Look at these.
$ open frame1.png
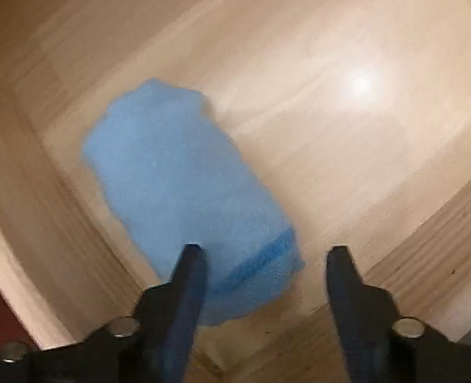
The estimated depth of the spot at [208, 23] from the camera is 14.6cm.
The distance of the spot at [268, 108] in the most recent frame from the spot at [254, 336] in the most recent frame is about 9.5cm.
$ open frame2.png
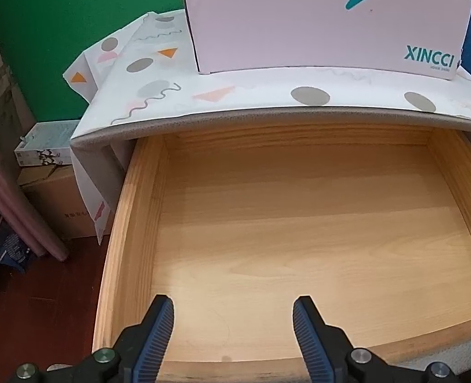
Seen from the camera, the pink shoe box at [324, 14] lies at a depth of 18.9cm.
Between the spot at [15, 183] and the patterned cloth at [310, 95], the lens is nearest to the patterned cloth at [310, 95].
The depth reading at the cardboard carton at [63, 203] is 53.3cm.
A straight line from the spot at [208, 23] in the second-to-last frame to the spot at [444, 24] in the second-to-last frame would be 10.4cm long.
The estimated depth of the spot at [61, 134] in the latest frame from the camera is 52.6cm.
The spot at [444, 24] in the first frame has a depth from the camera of 13.9cm.
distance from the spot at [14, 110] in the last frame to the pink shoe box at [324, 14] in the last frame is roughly 61.7cm
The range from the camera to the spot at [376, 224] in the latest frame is 26.8cm.
